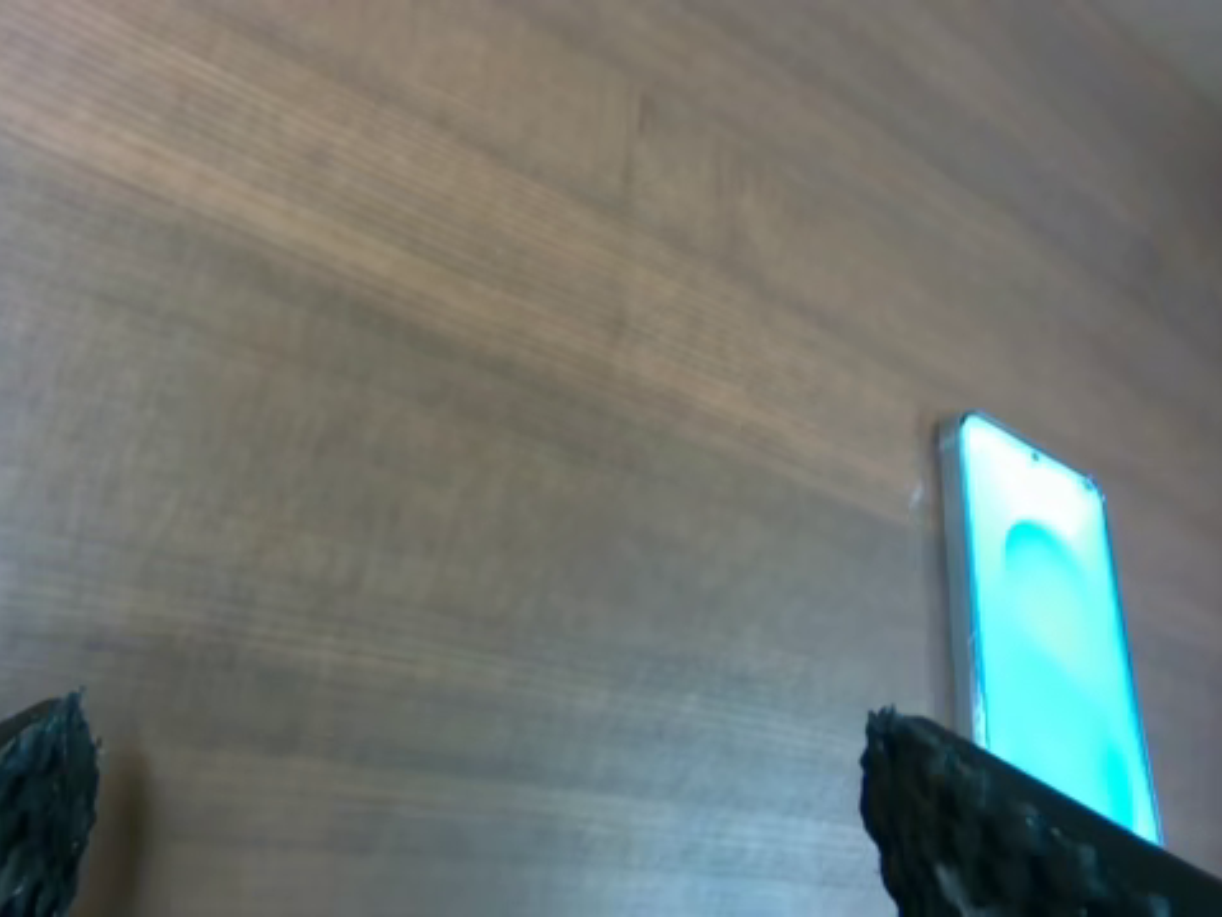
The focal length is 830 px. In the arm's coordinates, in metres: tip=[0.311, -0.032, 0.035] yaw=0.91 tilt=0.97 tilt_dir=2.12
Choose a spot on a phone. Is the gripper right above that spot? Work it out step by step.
Phone: pixel (1047, 711)
Going straight down, the gripper lands at: (362, 774)
Error right in the image: about 0.186 m
Error up in the image: about 0.022 m
Image right, in the arm's axes = (cos(yaw), sin(yaw)) = (cos(0.91), sin(0.91)) = (0.614, 0.790)
Image up, in the arm's axes = (-sin(yaw), cos(yaw)) = (-0.790, 0.614)
Move = error right * image right + error up * image up = 0.186 * (0.614, 0.790) + 0.022 * (-0.790, 0.614) = (0.097, 0.160) m
Target = tip + move = (0.311, -0.032) + (0.097, 0.160) = (0.408, 0.128) m
Distance to move = sqrt(0.097^2 + 0.160^2) = 0.187 m
Lined up (within 0.02 m)? 0.187 >= 0.02, so no
